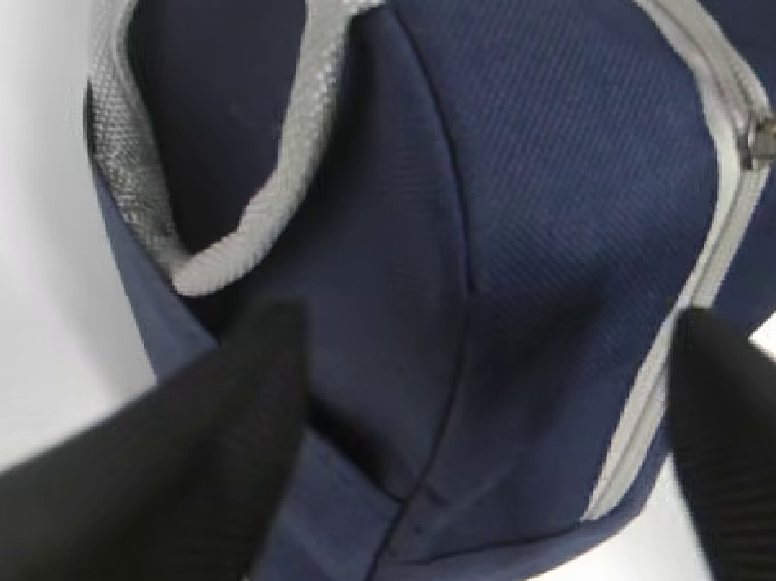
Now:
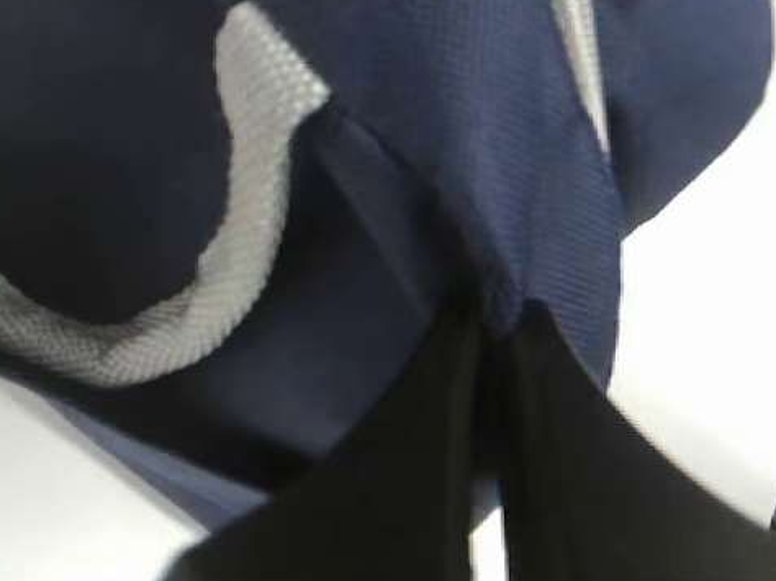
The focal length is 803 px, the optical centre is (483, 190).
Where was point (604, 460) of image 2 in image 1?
on the gripper
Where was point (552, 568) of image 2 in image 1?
on the gripper
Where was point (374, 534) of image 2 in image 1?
on the gripper
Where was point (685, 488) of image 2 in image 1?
on the gripper
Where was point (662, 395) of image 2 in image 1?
hidden
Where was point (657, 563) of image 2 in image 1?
on the gripper
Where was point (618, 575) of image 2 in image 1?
on the gripper
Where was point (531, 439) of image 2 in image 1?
on the gripper
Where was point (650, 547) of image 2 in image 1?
on the gripper
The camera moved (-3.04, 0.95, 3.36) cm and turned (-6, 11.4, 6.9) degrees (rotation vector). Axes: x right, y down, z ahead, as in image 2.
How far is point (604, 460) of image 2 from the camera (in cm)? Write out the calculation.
In image 1: it moves with the camera, so can't triangulate
Depth by eye ≈ 7.6 cm
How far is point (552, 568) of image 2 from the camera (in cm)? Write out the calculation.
In image 1: it moves with the camera, so can't triangulate
Depth by eye ≈ 5.9 cm
